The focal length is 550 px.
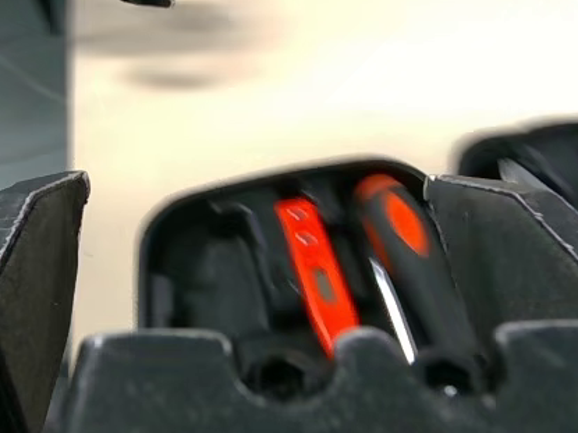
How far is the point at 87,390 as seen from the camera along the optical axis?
0.047m

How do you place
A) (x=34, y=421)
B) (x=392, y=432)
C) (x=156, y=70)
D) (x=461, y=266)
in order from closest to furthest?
1. (x=392, y=432)
2. (x=34, y=421)
3. (x=461, y=266)
4. (x=156, y=70)

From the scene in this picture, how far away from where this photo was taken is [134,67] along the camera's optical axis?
1.126 feet

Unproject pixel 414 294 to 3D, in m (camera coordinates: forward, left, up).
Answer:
(0.226, -0.048, -0.030)

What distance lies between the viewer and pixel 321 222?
0.250 metres

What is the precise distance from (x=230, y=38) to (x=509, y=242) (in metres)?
0.319

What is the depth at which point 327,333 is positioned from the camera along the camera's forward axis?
21.6 cm

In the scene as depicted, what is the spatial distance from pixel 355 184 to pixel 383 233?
33 mm

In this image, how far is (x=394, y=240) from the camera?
23.7cm

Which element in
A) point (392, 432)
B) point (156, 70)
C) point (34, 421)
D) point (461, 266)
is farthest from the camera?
point (156, 70)

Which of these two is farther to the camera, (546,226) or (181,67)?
(181,67)

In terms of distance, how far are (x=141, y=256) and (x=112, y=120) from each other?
0.121 metres

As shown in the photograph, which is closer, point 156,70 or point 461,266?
point 461,266

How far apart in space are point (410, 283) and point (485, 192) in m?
0.146

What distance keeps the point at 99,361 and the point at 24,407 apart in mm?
23

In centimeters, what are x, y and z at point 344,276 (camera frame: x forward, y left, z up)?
(24.0, -2.3, -2.5)

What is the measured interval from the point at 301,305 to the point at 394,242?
1.83 inches

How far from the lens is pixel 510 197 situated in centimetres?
8.1

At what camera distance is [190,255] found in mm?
247

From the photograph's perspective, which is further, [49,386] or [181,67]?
[181,67]

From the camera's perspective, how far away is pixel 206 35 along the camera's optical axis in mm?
366

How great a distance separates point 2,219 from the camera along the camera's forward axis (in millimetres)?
67

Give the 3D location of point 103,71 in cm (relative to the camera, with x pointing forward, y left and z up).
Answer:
(34.0, 11.9, 9.4)
